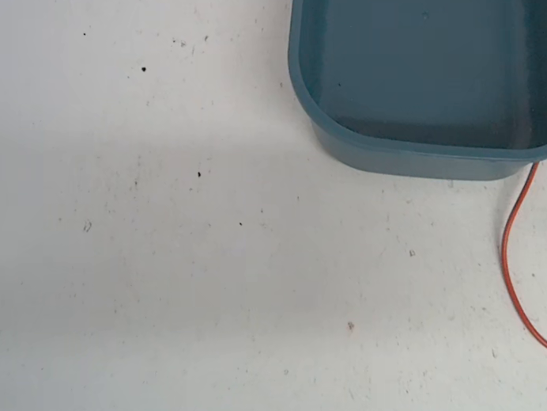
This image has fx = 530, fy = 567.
[request] what is distance between pixel (18, 246) and pixel (93, 155)
Measure in meters. Roughly is fine. Tell me briefly.
[reply] I get 0.06 m.
[request] Work out how far pixel (187, 286) is from the camera's viewpoint. Measure in meters. Roughly is fine. Tell me briefly.
[reply] Roughly 0.32 m.
[request] In this picture, how far from the camera is pixel (18, 246) in meters? Roughly is fine. Tell me briefly.
[reply] Somewhere near 0.33 m.
[request] Which one is closer to the lens, pixel (7, 130) or pixel (535, 348), in this image? Tell me briefly.
[reply] Looks like pixel (535, 348).
